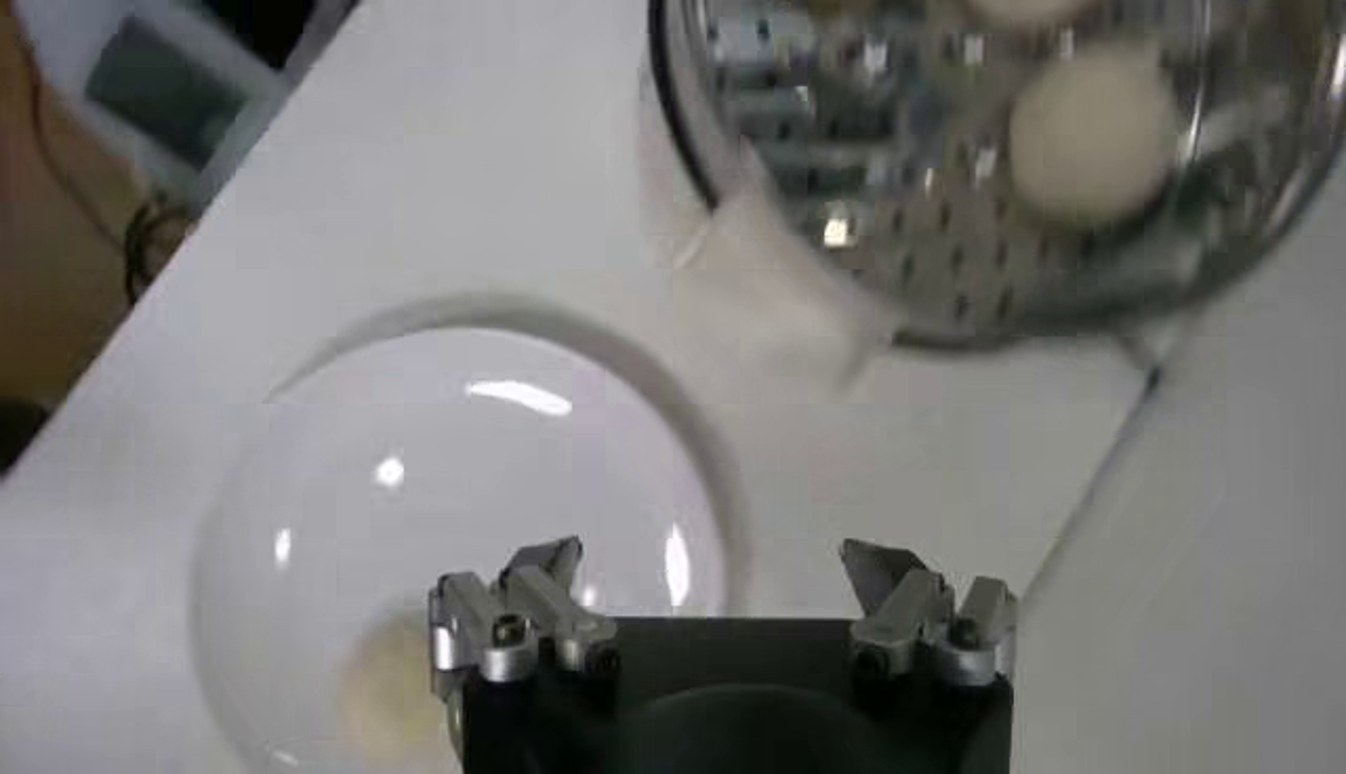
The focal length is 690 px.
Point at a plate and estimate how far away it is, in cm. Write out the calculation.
Location: (465, 444)
Endpoints: (198, 674), (656, 412)
Size in pixels = √((656 - 198)² + (674 - 412)²) = 528 px
Real size ≈ 32.0 cm
Depth = focal length × real size / size in pixels = 690 × 32.0 / 528 = 41.8 cm
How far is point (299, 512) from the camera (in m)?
0.421
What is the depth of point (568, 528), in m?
0.447
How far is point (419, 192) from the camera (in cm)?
43.5
